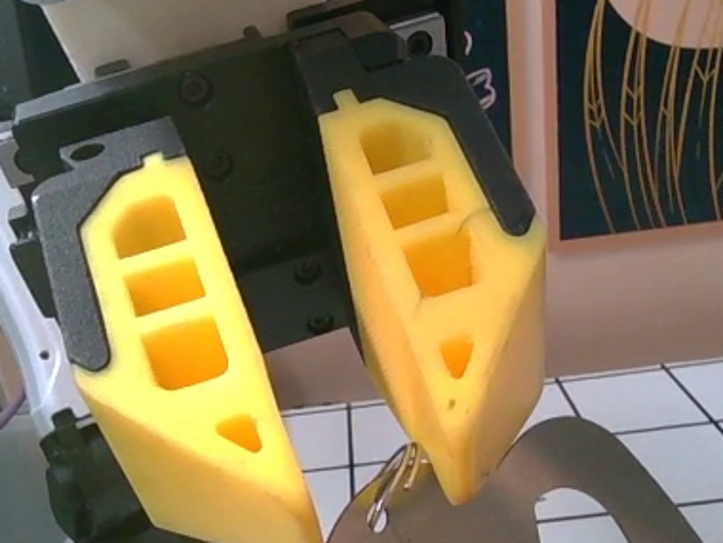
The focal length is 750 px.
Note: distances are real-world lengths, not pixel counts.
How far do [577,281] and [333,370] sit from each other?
0.264m

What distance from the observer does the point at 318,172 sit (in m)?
0.148

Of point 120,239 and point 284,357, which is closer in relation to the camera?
point 120,239

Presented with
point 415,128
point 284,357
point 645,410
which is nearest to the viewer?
point 415,128

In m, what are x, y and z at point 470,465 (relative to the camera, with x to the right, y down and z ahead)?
(0.014, 0.026, 0.098)

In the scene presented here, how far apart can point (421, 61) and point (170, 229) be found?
5.3 centimetres

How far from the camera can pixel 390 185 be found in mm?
121

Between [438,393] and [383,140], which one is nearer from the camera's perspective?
[438,393]

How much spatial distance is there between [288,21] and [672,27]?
0.645 m

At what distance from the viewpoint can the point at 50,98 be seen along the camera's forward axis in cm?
13.7

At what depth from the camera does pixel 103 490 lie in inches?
16.75

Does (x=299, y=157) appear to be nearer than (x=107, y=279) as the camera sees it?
No

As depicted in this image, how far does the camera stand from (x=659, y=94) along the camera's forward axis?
0.722m

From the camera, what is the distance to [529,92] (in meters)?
0.718

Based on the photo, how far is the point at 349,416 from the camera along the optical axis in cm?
70.2

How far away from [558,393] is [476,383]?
62.6 cm

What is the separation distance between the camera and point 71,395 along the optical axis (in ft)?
1.419

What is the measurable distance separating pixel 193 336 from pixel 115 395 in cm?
1.4

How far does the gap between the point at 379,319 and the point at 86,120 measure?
6.5 cm

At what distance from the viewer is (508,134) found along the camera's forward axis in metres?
0.729

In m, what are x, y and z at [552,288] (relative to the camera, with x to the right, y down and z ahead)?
(0.193, 0.019, 0.775)

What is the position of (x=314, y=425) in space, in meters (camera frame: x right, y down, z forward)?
(-0.044, 0.144, 0.694)

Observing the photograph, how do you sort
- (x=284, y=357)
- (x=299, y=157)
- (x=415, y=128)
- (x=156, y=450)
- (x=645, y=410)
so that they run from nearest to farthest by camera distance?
(x=156, y=450) → (x=415, y=128) → (x=299, y=157) → (x=645, y=410) → (x=284, y=357)
